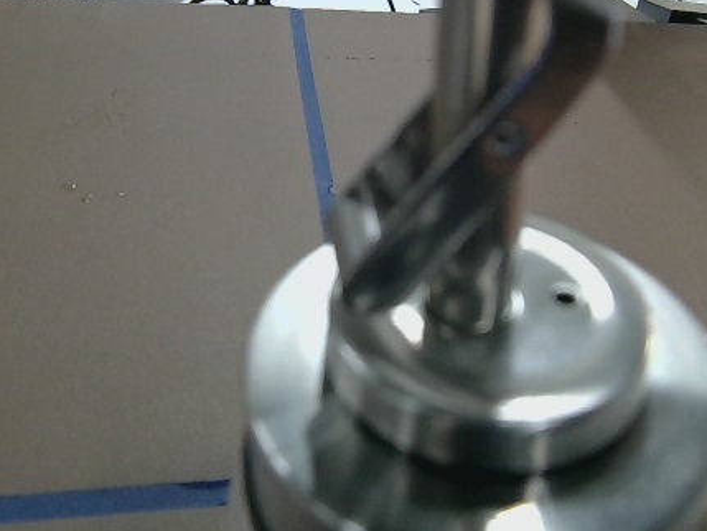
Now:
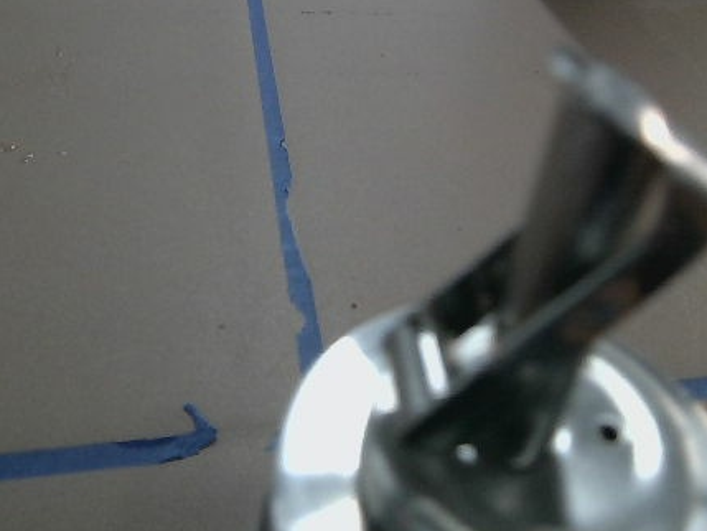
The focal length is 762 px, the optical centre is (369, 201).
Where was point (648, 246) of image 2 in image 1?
moved
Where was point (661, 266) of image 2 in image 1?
moved
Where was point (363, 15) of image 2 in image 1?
[405, 61]
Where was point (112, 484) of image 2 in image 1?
[174, 524]
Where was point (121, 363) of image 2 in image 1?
[180, 404]
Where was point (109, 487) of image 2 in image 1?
[171, 527]
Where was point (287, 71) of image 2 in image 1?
[333, 116]
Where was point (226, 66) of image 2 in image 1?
[275, 110]
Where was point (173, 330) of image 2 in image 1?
[229, 373]
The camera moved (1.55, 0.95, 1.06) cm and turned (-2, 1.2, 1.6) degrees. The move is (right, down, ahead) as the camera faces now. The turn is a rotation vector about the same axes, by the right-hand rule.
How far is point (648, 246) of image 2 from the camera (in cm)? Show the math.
Same point in image 1: it moved, so can't triangulate
Estimated depth ~ 15.8 cm
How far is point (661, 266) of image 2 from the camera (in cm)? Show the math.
Same point in image 1: it moved, so can't triangulate
Estimated depth ~ 16.0 cm
